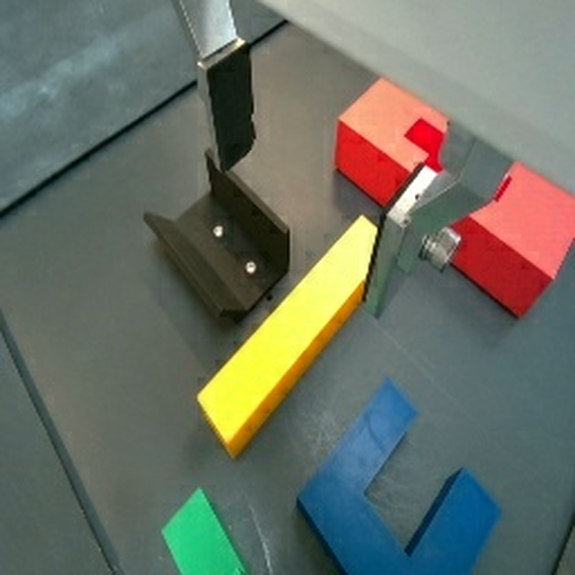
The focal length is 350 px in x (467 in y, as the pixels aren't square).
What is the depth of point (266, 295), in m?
0.348
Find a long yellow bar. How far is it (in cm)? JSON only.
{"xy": [239, 400], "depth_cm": 26.5}
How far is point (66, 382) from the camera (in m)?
0.311
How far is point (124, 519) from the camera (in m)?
0.264
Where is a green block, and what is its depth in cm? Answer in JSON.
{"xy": [198, 544], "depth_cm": 21.8}
